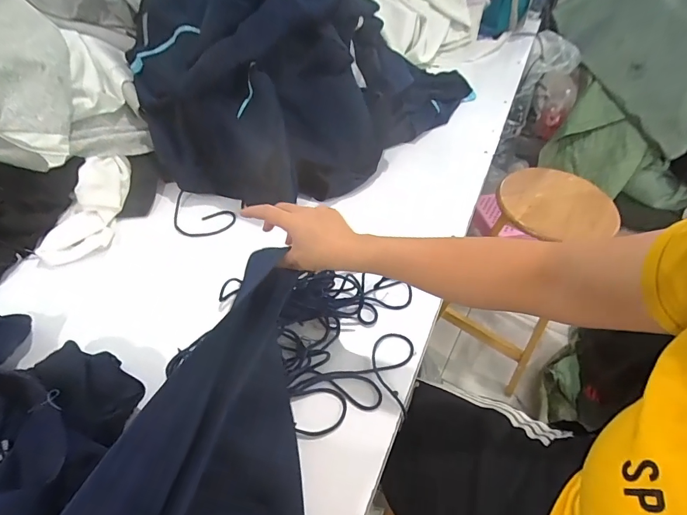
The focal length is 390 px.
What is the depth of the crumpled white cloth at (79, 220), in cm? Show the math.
Endpoints: (119, 156), (58, 266)
Real size ≈ 21.7 cm
Size in the image = √((119 - 58)² + (266 - 156)²) = 126 px
Distance = focal length · real size / size in the image = 390 · 21.7 / 126 = 67.2 cm
